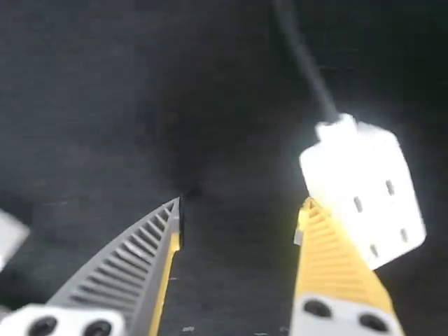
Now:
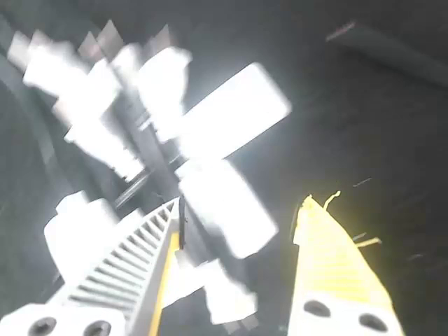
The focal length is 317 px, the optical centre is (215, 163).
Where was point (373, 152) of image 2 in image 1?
hidden
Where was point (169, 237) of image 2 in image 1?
on the gripper
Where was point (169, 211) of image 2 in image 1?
on the gripper
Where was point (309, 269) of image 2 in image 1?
on the gripper
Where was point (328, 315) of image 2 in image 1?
on the gripper
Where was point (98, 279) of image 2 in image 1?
on the gripper
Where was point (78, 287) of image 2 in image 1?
on the gripper
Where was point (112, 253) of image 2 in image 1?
on the gripper
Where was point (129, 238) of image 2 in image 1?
on the gripper
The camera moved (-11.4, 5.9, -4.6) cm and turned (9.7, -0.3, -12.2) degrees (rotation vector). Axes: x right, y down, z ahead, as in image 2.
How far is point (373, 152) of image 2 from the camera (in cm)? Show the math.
Same point in image 1: hidden, so can't triangulate
Depth by eye ≈ 17.5 cm
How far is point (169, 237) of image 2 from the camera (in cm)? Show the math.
Same point in image 1: it moves with the camera, so can't triangulate
Depth by eye ≈ 10.8 cm
